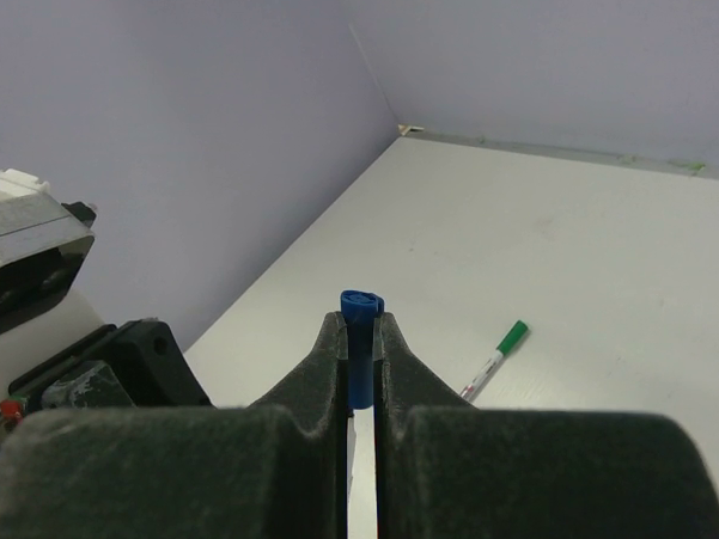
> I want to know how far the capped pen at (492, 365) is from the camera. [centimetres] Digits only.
46.6
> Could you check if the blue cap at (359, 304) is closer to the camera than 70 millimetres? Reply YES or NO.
NO.
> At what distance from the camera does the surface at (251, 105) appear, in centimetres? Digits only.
72.8
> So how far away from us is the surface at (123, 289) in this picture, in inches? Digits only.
27.4
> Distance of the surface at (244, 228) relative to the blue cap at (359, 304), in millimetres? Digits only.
676
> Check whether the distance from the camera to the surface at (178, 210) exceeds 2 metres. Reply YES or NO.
NO.
